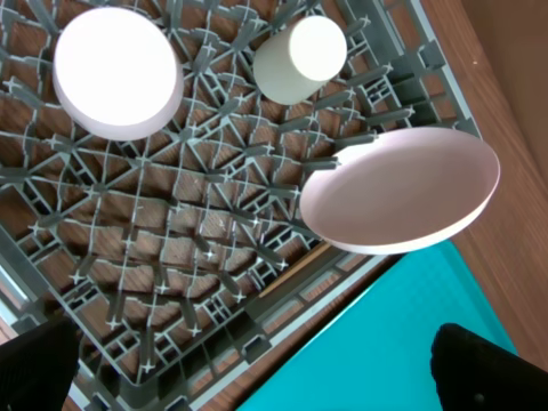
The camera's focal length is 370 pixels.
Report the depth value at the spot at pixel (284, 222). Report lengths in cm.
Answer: 45.2 cm
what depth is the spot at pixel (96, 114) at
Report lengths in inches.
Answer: 11.5 in
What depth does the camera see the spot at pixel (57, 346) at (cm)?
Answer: 8.4 cm
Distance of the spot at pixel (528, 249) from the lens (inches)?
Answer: 24.2 in
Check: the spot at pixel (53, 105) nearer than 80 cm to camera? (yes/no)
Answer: yes
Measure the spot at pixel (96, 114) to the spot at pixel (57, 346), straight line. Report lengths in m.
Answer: 0.251 m
